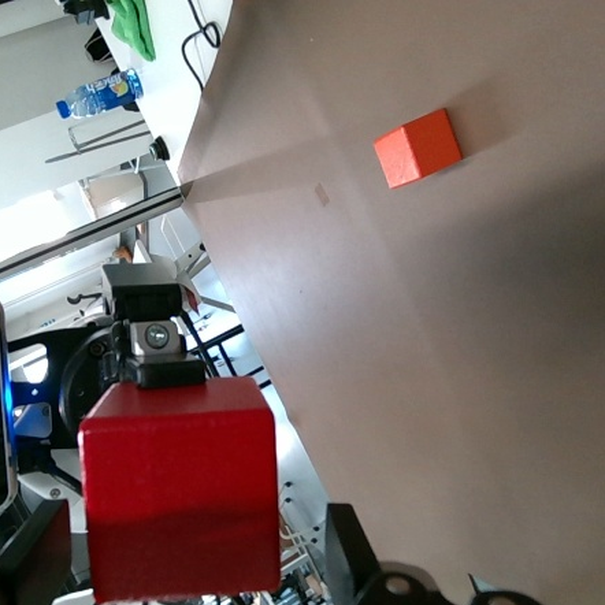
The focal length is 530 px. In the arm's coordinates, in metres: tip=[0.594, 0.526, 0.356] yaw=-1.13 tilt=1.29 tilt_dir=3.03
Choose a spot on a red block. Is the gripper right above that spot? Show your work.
Red block: at (175, 459)
Where the gripper would land: right of the image
Offset right in the image ≈ -0.014 m
Offset up in the image ≈ 0.023 m
Image right, in the arm's axes = (cos(yaw), sin(yaw)) = (cos(-1.13), sin(-1.13)) = (0.427, -0.904)
Image up, in the arm's axes = (-sin(yaw), cos(yaw)) = (0.904, 0.427)
Move = offset right * image right + offset up * image up = -0.014 * (0.427, -0.904) + 0.023 * (0.904, 0.427) = (0.015, 0.022) m
Target = tip + move = (0.594, 0.526) + (0.015, 0.022) = (0.609, 0.548) m
Length of the move = sqrt(0.015^2 + 0.022^2) = 0.027 m
Lined up (within 0.02 m)? 0.027 >= 0.02, so no
